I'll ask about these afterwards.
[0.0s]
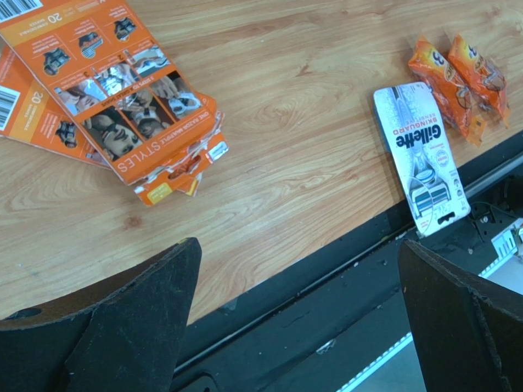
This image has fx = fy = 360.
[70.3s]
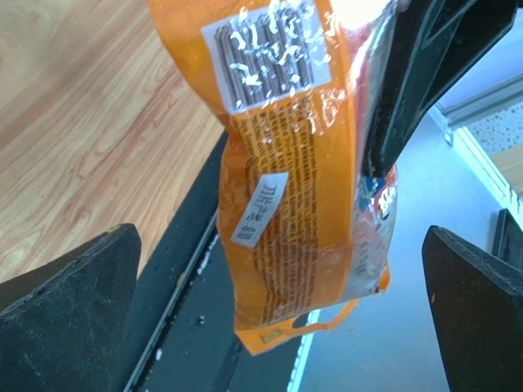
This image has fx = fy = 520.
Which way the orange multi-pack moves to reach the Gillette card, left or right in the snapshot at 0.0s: right.
